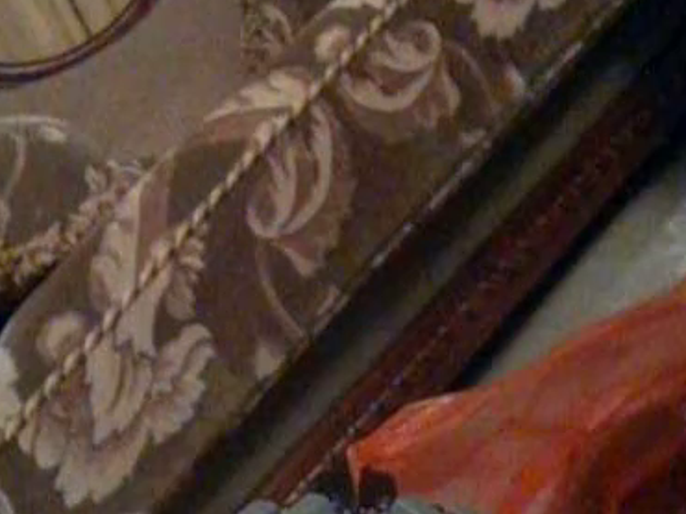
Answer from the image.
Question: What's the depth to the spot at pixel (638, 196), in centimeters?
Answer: ~106.0 centimeters

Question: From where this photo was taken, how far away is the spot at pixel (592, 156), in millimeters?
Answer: ~933 millimeters

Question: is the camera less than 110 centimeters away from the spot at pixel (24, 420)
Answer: yep

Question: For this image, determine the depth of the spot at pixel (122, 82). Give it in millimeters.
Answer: ~1458 millimeters

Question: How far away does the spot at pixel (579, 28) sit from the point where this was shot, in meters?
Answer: ~0.795 meters

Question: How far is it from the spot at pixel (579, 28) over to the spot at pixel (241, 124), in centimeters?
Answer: ~44.8 centimeters

